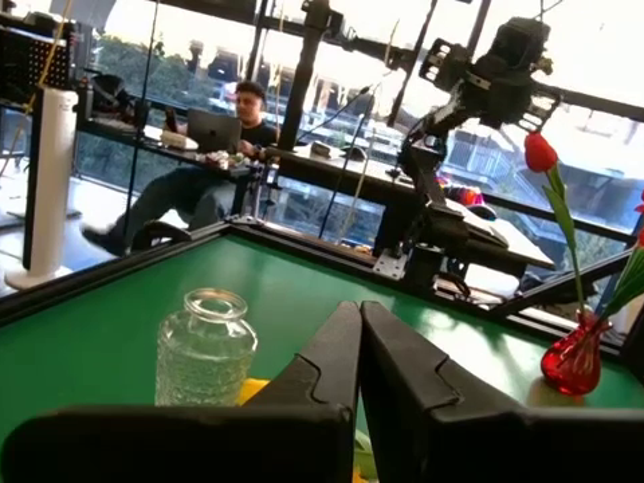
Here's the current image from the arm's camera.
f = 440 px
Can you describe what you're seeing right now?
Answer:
Beyond my black gripper fingers is a green tabletop with a clear glass jar and a red vase holding a red flower, while a robot arm stands at the table's edge and a person sits with a laptop near large windows.
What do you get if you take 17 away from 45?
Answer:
28
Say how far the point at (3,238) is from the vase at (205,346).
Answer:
~3.04 m
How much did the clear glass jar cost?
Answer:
I can't tell its price from here.
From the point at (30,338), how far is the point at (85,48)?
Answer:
Best guess: 2.30 m.
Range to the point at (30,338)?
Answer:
Looks like 0.39 m.
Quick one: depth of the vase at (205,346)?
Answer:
I'd say 0.32 m.
